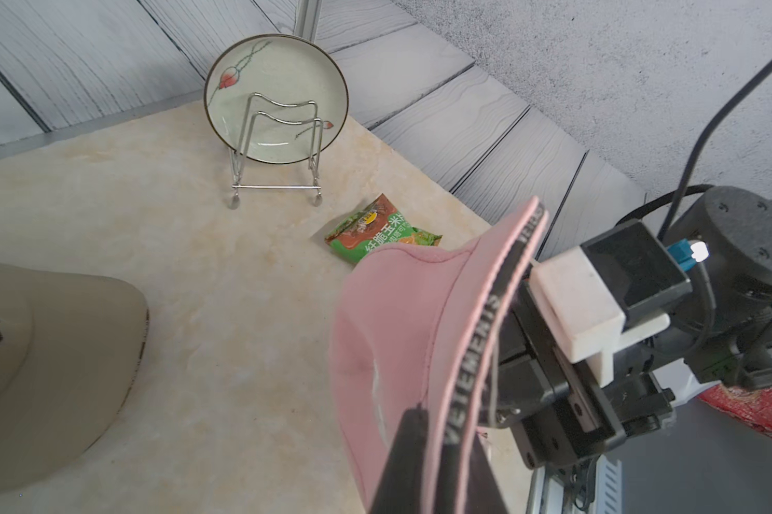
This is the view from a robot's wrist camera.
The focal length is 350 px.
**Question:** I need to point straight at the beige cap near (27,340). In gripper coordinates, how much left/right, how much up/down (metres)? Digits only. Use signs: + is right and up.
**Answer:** -0.317, -0.115

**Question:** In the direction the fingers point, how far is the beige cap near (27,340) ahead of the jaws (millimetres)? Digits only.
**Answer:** 145

